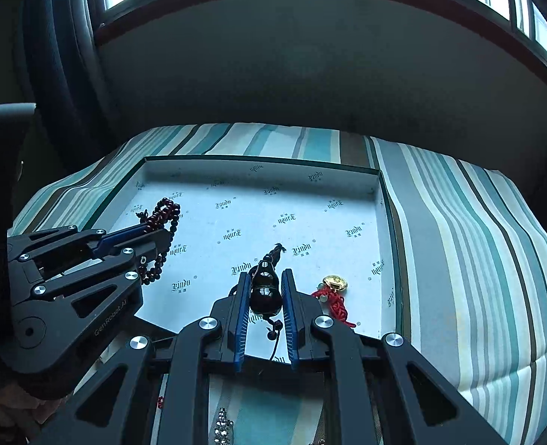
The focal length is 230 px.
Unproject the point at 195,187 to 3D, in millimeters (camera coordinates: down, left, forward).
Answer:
(-47, 104, 291)

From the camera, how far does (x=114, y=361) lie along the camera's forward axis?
51mm

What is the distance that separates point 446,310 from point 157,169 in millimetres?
403

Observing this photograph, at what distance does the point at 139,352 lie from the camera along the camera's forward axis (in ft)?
0.188

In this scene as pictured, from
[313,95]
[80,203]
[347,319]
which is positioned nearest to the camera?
[347,319]

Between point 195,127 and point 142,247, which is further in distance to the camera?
point 195,127

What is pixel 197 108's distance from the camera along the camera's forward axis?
0.665 m

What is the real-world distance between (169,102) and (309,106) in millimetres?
475

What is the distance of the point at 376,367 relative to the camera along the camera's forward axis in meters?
0.064

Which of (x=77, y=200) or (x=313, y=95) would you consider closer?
(x=77, y=200)

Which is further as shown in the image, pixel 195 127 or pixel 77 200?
pixel 195 127

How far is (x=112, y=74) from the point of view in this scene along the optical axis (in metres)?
0.567

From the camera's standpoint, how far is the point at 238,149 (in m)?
0.354

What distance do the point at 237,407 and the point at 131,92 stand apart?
946 millimetres

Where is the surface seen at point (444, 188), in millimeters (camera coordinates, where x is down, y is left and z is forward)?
(-56, -284, 298)

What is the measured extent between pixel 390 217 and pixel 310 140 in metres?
0.248

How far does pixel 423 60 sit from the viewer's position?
399mm

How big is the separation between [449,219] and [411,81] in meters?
0.470

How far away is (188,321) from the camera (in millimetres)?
173

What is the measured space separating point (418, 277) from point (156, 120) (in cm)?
89.8

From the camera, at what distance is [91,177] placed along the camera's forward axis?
407 millimetres

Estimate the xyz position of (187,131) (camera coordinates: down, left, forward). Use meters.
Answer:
(-0.203, 0.192, 0.458)

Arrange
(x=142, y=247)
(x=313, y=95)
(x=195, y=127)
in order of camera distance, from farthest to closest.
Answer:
(x=313, y=95)
(x=195, y=127)
(x=142, y=247)
